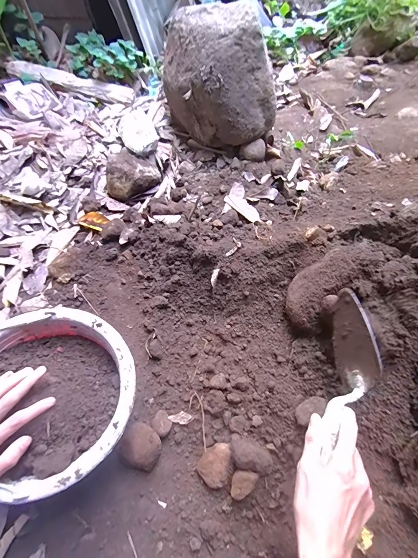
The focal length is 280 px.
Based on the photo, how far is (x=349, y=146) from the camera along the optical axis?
0.830 metres

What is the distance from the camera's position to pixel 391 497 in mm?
378

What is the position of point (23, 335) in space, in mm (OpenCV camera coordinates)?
(-299, 92, 466)

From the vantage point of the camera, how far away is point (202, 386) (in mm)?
543

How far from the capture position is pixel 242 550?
44.9 centimetres

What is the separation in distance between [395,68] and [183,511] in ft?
4.483

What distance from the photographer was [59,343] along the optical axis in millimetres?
486

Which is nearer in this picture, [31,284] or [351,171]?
[31,284]

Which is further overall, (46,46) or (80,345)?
(46,46)

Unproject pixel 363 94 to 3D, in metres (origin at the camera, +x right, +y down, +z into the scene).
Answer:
(0.510, -0.607, 0.919)

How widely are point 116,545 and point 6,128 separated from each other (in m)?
0.982

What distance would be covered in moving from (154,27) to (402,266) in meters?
1.124

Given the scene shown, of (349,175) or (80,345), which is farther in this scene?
(349,175)

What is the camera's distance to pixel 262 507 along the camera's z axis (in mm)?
461

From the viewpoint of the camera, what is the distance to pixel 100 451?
1.258 ft

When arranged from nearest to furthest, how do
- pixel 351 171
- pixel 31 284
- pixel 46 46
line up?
pixel 31 284 → pixel 351 171 → pixel 46 46

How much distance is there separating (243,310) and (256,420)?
0.655ft

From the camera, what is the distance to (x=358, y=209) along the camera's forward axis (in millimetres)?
538

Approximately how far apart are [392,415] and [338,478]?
0.568ft

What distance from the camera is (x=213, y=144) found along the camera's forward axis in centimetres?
79.5

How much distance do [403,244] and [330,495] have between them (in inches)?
14.88

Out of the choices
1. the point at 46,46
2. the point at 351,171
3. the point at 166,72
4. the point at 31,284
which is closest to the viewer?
the point at 31,284

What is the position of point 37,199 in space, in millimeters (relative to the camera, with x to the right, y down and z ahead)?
(-434, -201, 735)
